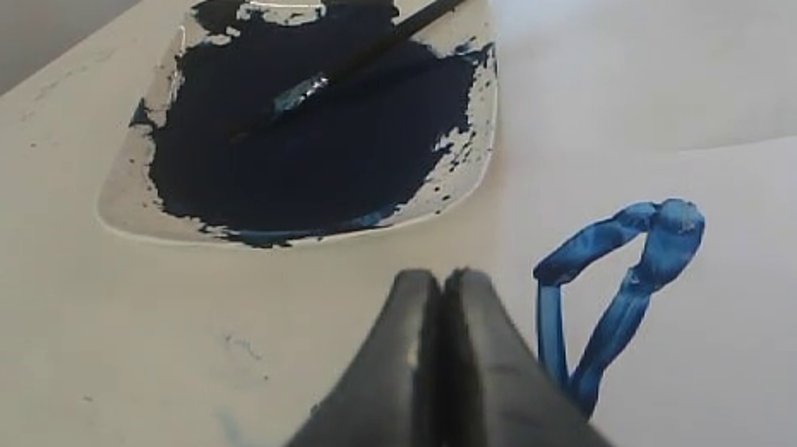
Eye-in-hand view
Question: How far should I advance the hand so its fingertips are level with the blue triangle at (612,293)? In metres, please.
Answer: 0.260 meters

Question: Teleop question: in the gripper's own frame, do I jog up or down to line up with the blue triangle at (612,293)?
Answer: down

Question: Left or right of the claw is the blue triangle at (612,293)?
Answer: right

